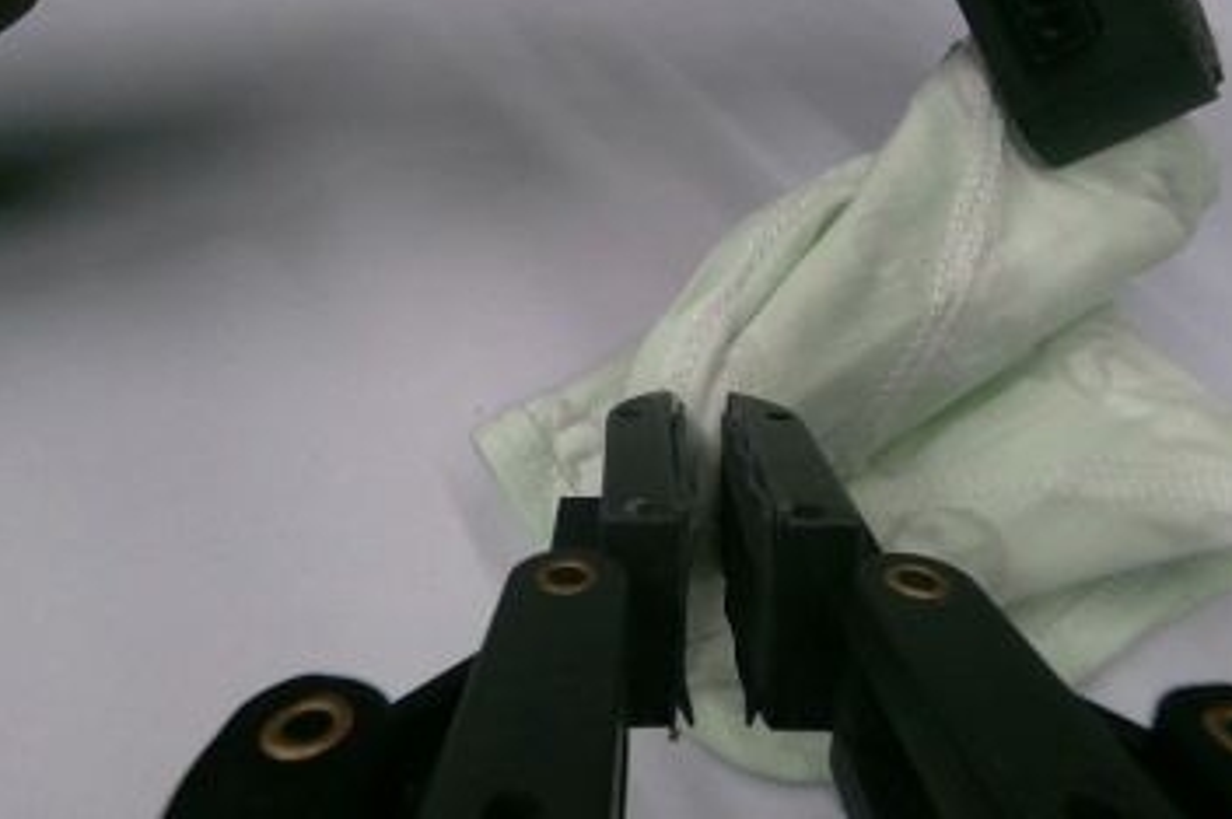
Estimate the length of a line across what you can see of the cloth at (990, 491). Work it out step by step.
Actual size ≈ 7.9 cm
Edge pixels: (768, 210), (1117, 652)
Size in the image = sqrt((1117 - 768)^2 + (652 - 210)^2) = 563 px
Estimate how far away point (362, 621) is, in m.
0.15
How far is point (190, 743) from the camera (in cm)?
14.0
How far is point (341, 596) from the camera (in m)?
0.15
